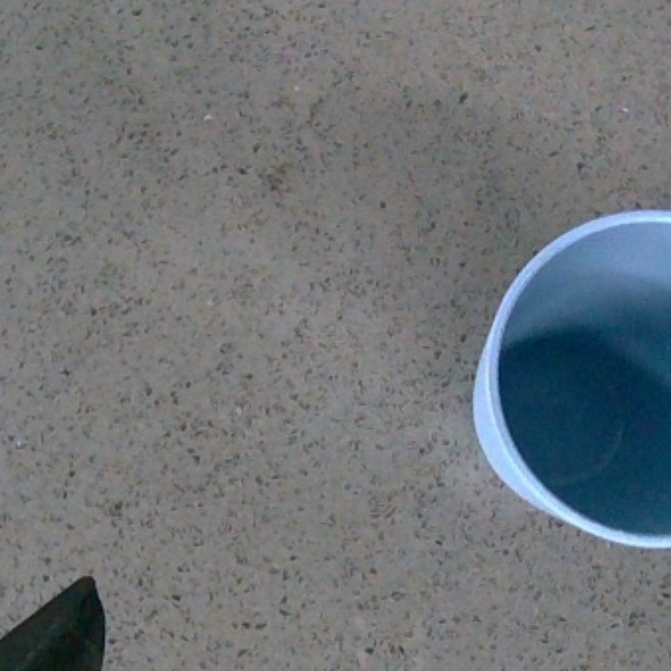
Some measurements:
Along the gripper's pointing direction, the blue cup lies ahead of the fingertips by 16 cm.
